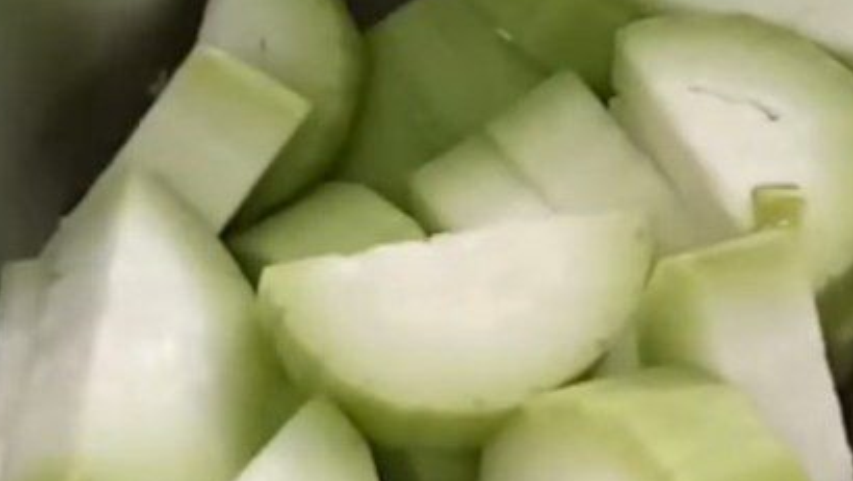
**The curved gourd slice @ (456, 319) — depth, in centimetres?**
approx. 59.0 centimetres

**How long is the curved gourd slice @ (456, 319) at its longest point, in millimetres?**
approx. 60 millimetres

